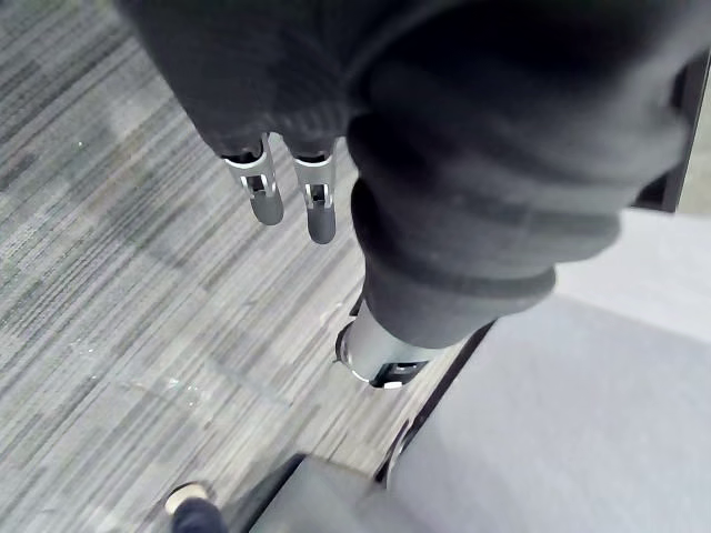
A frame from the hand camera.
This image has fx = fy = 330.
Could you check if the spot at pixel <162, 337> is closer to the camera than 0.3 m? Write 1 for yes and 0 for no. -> 0
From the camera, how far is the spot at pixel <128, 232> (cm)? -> about 56.8 cm
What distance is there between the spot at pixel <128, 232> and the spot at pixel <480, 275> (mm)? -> about 652 mm
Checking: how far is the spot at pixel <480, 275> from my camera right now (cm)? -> about 8.3 cm
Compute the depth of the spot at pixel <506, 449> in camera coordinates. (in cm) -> about 119.0 cm
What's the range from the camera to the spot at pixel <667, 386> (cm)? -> about 107.9 cm
